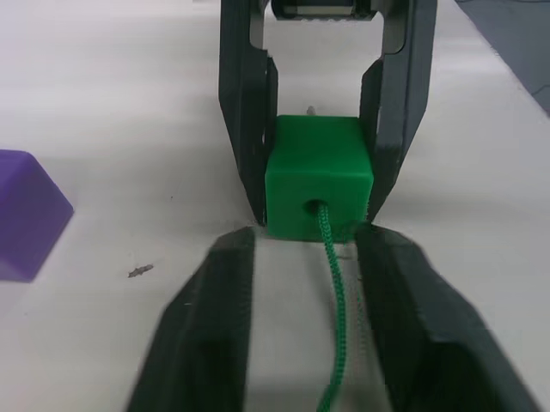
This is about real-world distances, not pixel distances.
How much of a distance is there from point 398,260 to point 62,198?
0.351 feet

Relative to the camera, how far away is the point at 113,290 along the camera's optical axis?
4.01 inches

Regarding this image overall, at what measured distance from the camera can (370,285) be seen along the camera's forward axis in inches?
3.45

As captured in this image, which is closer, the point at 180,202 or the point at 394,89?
the point at 394,89

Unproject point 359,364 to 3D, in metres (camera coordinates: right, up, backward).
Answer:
(0.021, -0.040, -0.084)

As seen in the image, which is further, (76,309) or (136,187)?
(136,187)

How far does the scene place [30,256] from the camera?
102mm

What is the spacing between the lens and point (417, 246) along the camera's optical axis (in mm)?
76

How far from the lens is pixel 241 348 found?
0.216 feet

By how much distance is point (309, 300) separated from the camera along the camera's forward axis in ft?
0.317

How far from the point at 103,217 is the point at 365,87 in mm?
98

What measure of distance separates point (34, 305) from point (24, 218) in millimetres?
26

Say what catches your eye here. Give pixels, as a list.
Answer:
- green lace [339,296]

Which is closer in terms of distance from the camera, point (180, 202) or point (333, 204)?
point (333, 204)

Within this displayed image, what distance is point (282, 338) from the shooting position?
0.090 metres

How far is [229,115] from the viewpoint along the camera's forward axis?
0.326 feet

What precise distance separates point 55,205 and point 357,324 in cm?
10.2

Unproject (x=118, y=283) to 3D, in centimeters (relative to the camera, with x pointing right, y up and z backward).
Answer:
(-4.8, -2.4, -10.3)
